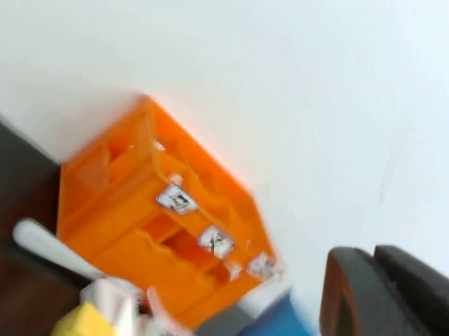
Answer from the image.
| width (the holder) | 22.7 centimetres |
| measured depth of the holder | 48.3 centimetres |
